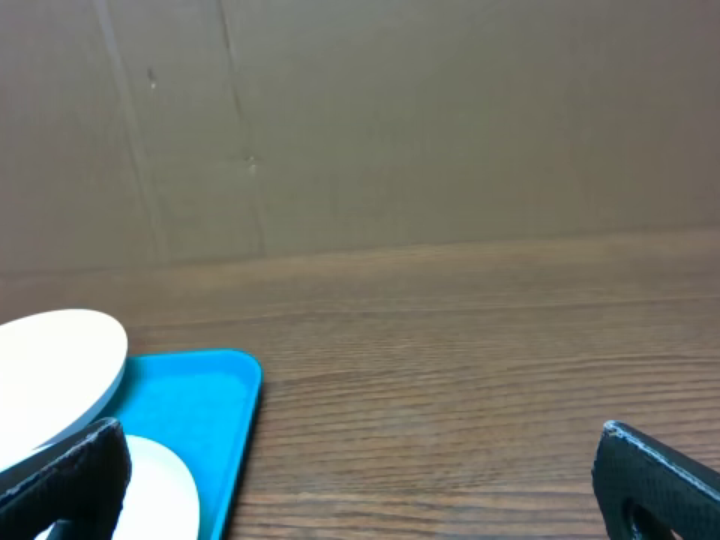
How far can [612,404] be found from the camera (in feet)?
1.133

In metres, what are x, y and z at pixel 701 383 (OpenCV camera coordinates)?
(0.250, 0.083, 0.355)

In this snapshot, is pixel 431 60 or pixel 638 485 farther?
pixel 431 60

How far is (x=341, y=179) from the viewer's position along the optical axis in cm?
59.7

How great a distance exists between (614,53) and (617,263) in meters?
0.225

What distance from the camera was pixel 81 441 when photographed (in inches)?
3.18

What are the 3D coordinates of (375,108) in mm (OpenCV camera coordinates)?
(18, -185, 557)

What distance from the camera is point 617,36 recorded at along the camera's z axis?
1.664ft

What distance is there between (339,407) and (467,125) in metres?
0.357

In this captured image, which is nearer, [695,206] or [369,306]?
[369,306]

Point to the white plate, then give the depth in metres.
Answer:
[5,393], 0.403 metres

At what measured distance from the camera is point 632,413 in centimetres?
33.5

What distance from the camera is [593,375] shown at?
0.373 metres

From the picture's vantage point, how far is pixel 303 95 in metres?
0.556

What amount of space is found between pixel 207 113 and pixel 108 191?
0.570 feet

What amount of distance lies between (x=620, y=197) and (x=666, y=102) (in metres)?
0.113

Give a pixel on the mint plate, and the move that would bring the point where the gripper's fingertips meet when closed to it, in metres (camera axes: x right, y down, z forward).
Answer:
[161,488], offset (-0.124, 0.102, 0.207)

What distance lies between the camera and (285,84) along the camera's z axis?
1.810 feet

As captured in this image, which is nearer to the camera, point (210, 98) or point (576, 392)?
point (576, 392)
